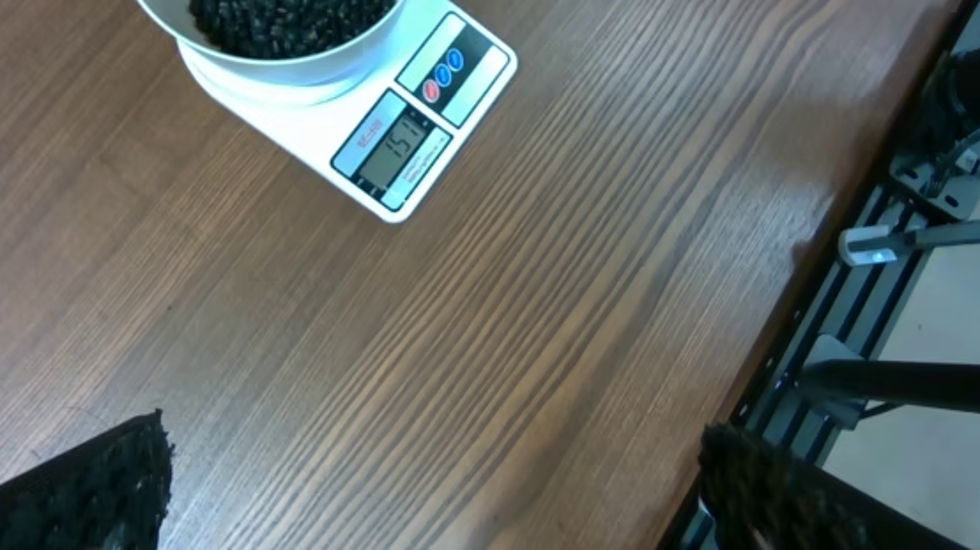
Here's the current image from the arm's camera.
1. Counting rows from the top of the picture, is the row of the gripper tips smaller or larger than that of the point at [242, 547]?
smaller
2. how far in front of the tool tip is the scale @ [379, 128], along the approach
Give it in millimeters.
306
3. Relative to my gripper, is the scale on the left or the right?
left
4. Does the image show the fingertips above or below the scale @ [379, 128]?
below
